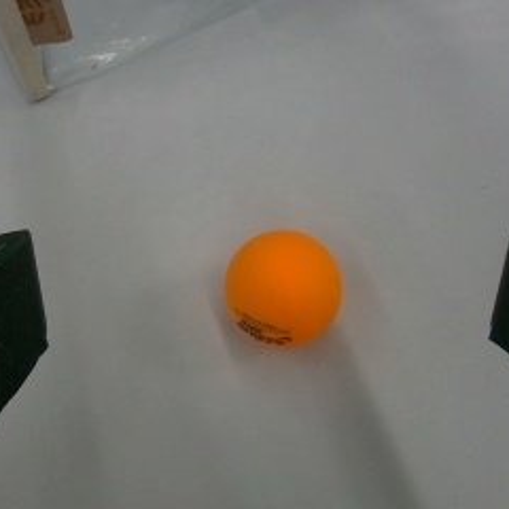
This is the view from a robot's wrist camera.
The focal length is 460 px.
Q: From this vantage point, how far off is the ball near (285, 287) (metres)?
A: Estimated at 0.143 m.
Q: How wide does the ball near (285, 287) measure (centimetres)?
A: I'd say 3.7 cm.
